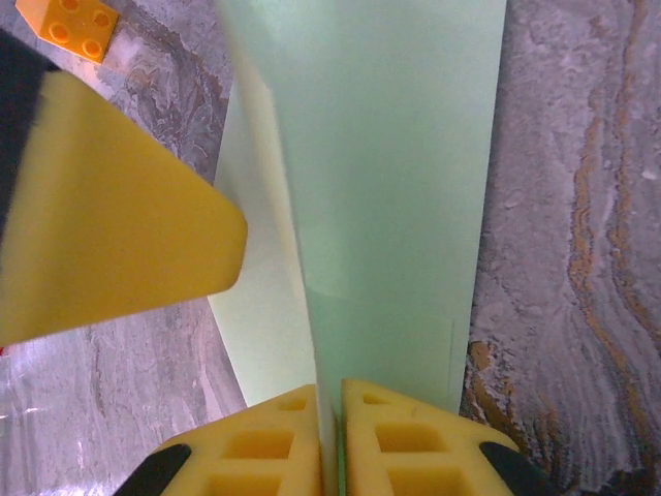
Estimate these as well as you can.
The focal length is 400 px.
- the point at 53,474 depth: 21 cm
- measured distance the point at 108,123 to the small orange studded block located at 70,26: 22 cm
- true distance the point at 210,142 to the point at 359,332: 10 cm
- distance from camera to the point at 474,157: 9 cm
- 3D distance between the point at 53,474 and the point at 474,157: 26 cm
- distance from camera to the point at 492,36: 9 cm
